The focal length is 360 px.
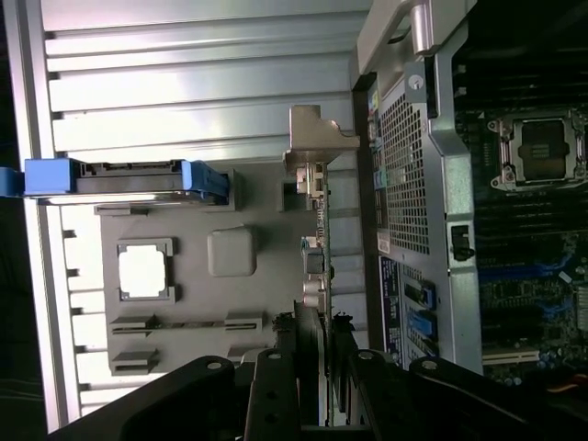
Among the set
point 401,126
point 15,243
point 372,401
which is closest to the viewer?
point 372,401

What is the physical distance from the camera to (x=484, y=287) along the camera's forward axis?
1.162 feet

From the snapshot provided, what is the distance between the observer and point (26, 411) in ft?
4.086

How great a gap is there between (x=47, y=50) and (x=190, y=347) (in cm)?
33.4

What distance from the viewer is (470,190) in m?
0.200

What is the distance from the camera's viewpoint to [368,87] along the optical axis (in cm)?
33.9

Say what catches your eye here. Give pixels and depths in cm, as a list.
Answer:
- case wall (404, 184): 26.4 cm
- gpu (314, 266): 14.8 cm

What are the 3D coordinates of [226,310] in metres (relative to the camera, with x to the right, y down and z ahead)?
(-0.067, 0.087, 0.364)

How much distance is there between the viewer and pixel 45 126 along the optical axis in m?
0.362

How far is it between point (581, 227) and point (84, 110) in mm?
511

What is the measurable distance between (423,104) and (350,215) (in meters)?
0.164

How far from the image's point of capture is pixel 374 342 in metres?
0.356

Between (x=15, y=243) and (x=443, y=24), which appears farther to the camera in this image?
(x=15, y=243)

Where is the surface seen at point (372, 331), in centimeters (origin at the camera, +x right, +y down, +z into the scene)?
(7.9, 10.5, 35.7)

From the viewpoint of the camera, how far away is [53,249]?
0.365 meters

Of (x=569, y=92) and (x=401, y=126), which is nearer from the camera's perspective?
(x=401, y=126)

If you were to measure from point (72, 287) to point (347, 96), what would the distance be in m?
0.342

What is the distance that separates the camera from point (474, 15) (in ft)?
0.856
